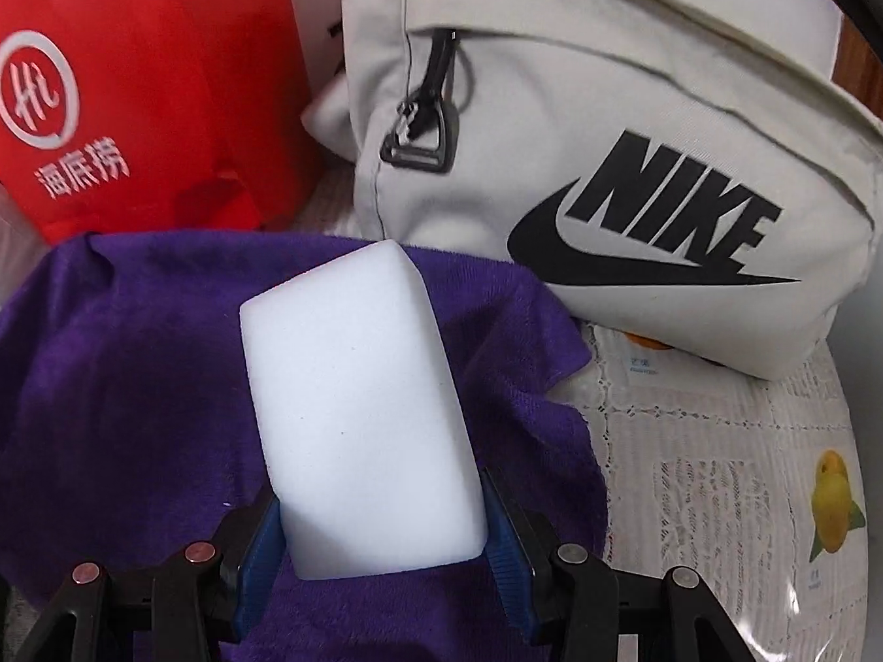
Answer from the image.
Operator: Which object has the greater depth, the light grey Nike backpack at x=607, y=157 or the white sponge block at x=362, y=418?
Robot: the light grey Nike backpack
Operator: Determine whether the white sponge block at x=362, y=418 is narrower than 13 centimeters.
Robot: yes
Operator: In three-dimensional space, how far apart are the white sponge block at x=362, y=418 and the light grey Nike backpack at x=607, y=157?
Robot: ~13 centimeters
